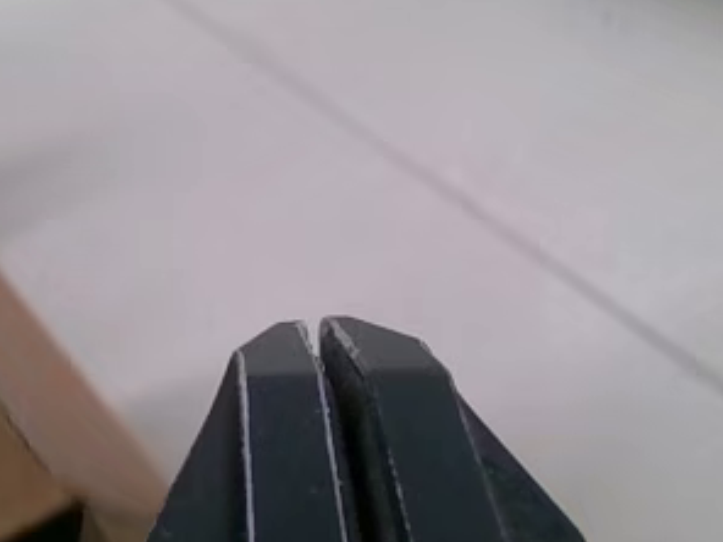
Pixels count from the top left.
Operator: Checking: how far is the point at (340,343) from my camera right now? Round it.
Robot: About 8 cm from the camera.
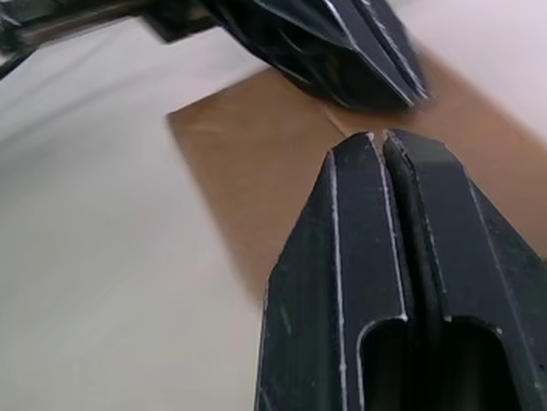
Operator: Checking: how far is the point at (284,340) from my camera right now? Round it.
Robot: About 6 cm from the camera.
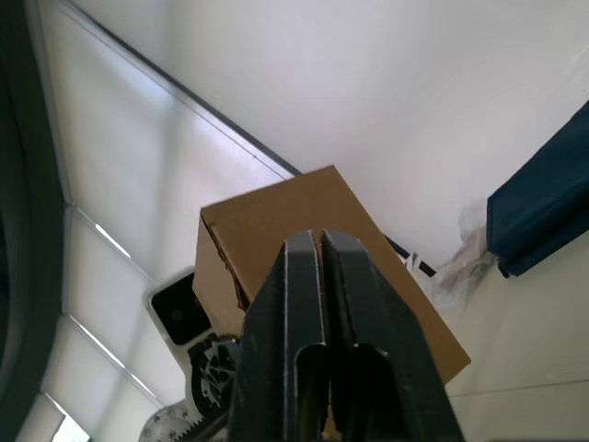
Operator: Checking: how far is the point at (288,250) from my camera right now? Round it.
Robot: About 8 cm from the camera.
